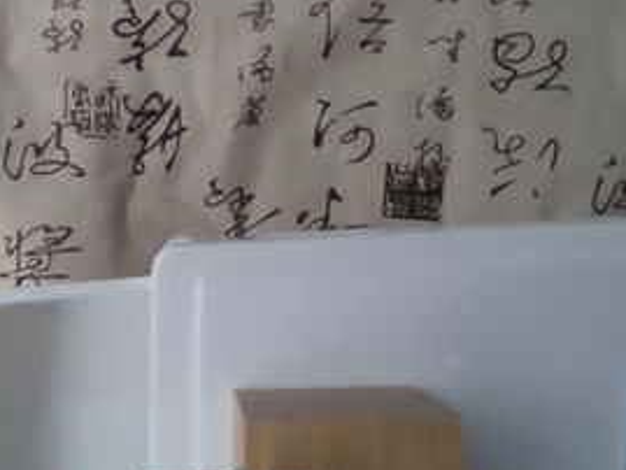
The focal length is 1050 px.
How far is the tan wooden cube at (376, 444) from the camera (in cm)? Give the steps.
True span ≈ 6.6 cm
Edge pixels: (236, 405), (464, 469)
Span in the image = √((464 - 236)² + (469 - 405)²) = 237 px
Depth = focal length × true span / span in the image = 1050 × 6.6 / 237 = 29.2 cm
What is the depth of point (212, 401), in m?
0.336
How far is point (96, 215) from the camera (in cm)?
52.3
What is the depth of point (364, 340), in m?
0.338
